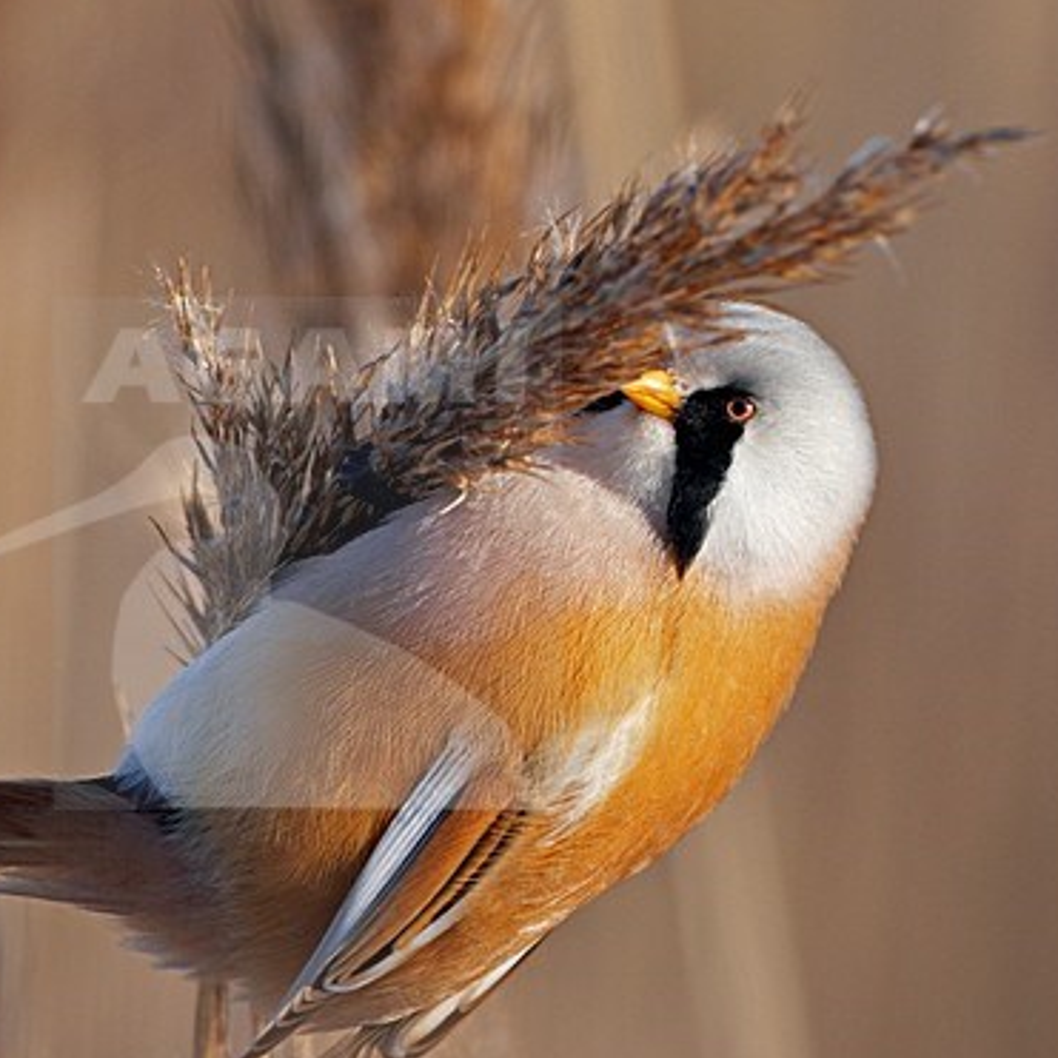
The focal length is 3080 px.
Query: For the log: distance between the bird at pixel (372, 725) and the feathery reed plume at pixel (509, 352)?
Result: They're about 4.1 centimetres apart.
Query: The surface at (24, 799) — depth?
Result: 30.3 centimetres, roughly.
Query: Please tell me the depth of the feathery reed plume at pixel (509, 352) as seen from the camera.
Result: Estimated at 28.3 centimetres.
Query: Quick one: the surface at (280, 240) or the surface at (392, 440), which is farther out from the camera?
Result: My answer is the surface at (280, 240).
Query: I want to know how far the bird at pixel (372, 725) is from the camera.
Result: 30.1 centimetres, roughly.
